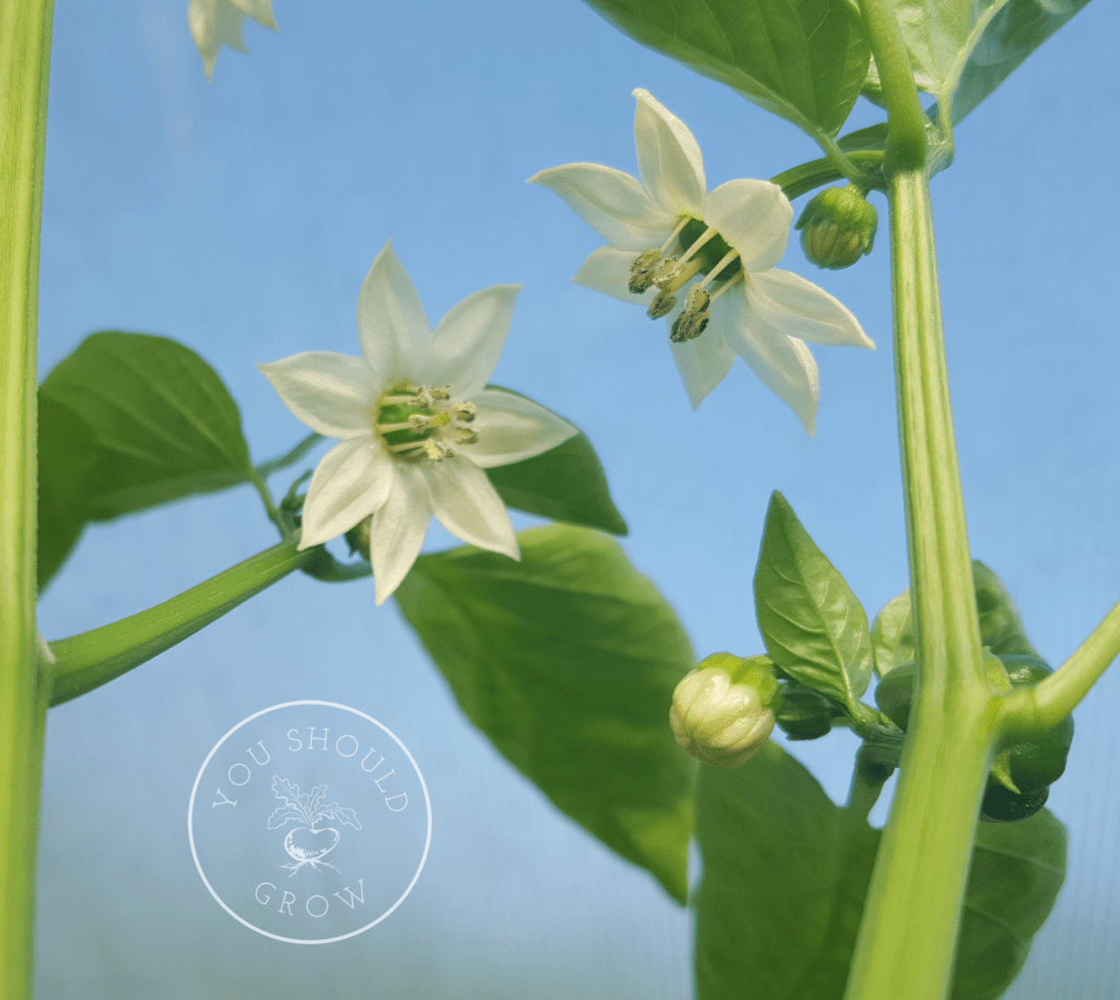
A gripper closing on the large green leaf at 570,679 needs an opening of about 2.1 centimeters.
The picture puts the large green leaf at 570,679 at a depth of 12.4 centimeters.
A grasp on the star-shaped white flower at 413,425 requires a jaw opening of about 2.9 centimeters.
